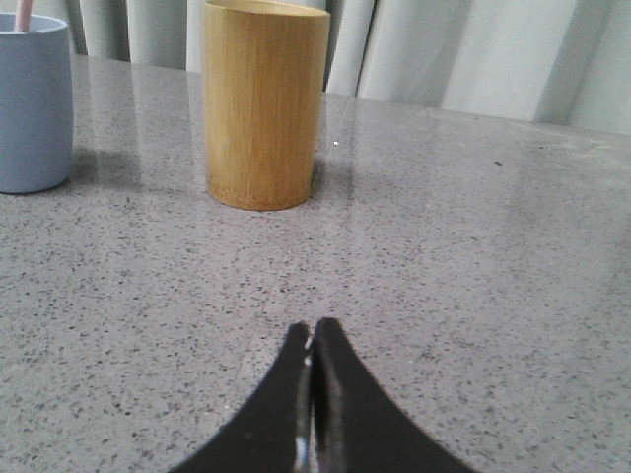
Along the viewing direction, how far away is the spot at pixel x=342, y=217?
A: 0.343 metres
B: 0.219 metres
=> A
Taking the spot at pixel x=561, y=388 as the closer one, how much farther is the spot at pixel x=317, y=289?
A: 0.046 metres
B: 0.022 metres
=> A
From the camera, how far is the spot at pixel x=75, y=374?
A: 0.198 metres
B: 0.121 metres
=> A
